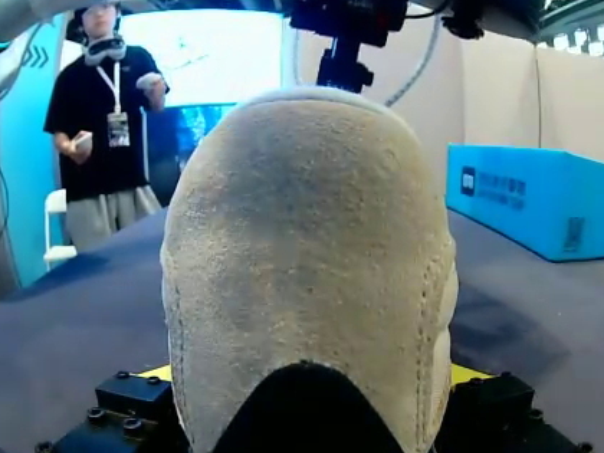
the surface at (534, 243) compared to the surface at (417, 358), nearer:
surface at (417, 358)
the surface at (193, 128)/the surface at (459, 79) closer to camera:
surface at (459, 79)
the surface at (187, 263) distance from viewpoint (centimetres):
6.2
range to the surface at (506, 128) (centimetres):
158.9
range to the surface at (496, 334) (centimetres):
16.8
